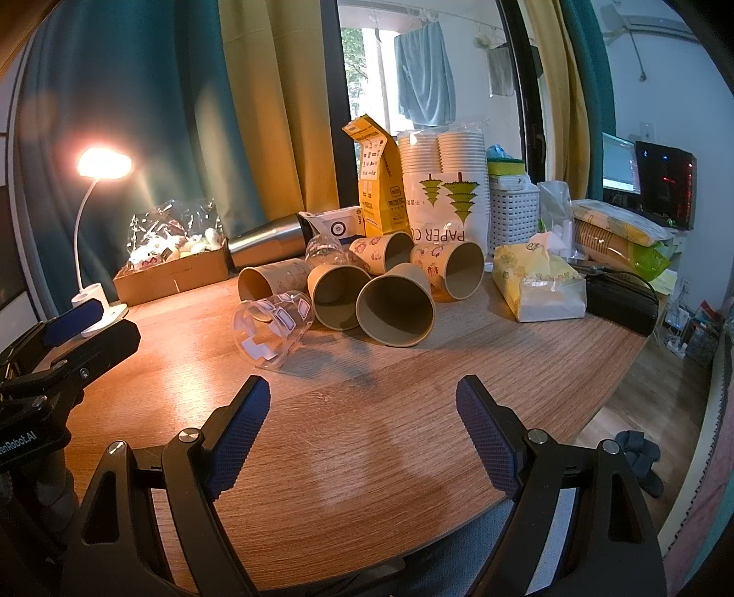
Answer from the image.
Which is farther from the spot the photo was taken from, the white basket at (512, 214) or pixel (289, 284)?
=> the white basket at (512, 214)
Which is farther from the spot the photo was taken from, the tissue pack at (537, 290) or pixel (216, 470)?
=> the tissue pack at (537, 290)
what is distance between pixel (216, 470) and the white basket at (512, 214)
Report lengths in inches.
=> 18.4 in
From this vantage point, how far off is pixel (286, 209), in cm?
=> 56.5 cm
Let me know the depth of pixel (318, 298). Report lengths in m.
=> 0.327 m
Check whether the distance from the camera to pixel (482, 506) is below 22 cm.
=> yes
